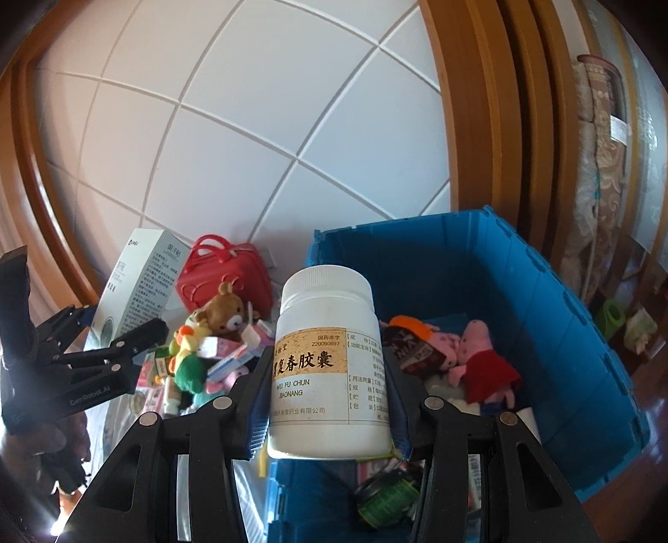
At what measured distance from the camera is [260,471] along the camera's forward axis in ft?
1.337

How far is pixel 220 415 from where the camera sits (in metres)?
0.066

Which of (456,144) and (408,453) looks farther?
(456,144)

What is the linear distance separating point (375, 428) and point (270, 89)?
77.1 centimetres

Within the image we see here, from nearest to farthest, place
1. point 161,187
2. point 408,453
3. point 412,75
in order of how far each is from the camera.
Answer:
point 408,453, point 412,75, point 161,187

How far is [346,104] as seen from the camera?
60.8 centimetres

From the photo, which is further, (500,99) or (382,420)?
(500,99)

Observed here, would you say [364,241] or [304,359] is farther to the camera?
[364,241]

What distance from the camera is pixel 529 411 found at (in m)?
0.298

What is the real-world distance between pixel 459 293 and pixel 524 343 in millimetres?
264

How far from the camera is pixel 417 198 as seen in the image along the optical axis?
760 millimetres

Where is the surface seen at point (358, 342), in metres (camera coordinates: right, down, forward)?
(0.009, 0.027, 0.096)

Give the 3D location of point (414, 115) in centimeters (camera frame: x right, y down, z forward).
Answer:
(22.6, -44.1, 61.8)

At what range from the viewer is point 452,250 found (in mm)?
564

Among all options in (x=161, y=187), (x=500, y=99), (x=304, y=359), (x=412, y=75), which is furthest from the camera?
(x=161, y=187)

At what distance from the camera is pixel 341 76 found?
564 millimetres

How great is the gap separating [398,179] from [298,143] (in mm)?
306

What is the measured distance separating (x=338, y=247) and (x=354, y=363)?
492mm

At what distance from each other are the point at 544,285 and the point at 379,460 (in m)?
0.390

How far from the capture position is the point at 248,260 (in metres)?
0.704

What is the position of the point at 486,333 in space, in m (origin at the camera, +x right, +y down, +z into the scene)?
(0.312, 0.122, 0.456)

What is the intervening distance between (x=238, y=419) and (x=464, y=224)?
1.924ft

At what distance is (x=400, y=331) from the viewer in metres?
0.549
